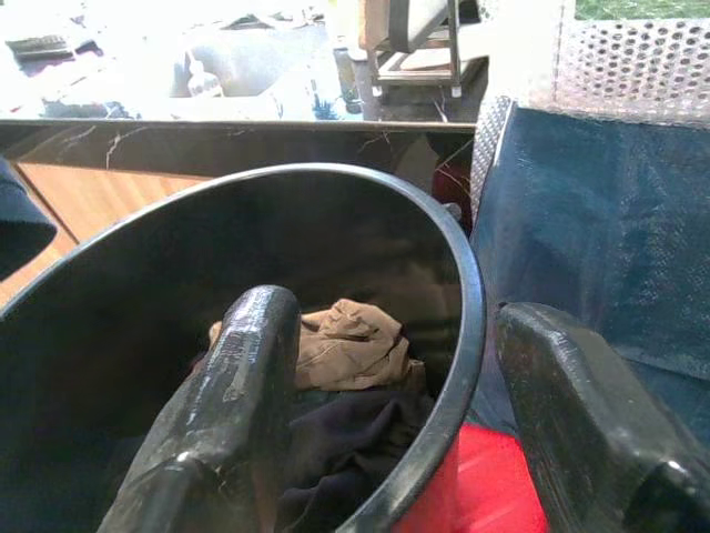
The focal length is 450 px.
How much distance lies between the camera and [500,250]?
1.508ft

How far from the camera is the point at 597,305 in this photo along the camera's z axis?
39.2 cm

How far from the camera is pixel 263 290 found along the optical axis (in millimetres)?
90

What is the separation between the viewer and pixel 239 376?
0.214 ft

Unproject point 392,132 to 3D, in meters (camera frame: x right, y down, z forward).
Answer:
(0.039, -0.158, 0.519)

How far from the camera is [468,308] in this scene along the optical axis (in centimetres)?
19.9

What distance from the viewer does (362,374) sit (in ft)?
1.176

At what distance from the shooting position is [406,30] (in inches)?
17.27

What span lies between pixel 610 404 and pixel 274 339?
5.1cm

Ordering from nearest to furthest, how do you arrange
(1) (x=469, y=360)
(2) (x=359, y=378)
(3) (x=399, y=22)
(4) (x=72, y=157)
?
(1) (x=469, y=360)
(2) (x=359, y=378)
(3) (x=399, y=22)
(4) (x=72, y=157)

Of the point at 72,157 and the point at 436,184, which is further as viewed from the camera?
the point at 72,157

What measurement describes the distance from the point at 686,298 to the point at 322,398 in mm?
293

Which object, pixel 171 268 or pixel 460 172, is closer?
pixel 171 268

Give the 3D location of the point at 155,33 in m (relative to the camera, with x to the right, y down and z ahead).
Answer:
(-0.510, -0.592, 1.116)

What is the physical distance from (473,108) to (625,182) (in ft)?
0.713

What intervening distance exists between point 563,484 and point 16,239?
0.307 meters

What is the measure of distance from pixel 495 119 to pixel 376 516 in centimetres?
35.4

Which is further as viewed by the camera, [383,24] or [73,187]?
[73,187]

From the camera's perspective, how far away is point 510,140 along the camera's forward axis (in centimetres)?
38.6

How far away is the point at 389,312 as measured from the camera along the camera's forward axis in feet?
1.223

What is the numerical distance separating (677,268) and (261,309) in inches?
14.40

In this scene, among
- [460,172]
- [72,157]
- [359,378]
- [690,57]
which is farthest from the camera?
[72,157]

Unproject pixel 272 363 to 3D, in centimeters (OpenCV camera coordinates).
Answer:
(-1.3, 1.5, 7.0)
